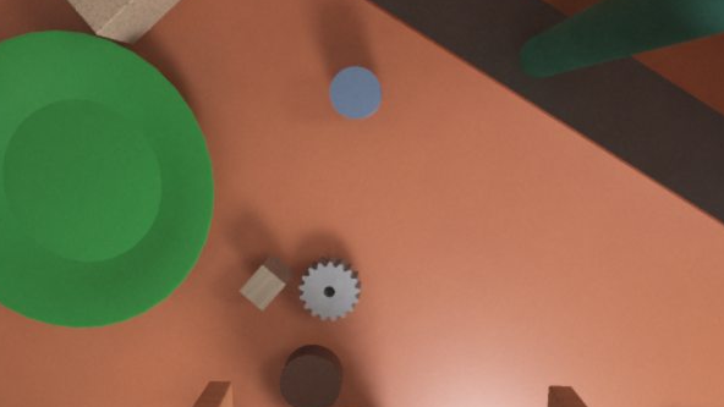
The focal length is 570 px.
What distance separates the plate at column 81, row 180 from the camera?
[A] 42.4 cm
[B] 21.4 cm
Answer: [A] 42.4 cm
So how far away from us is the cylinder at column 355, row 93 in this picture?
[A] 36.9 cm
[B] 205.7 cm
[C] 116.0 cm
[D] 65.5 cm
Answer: [A] 36.9 cm
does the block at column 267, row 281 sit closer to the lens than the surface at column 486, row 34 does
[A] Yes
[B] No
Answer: [A] Yes
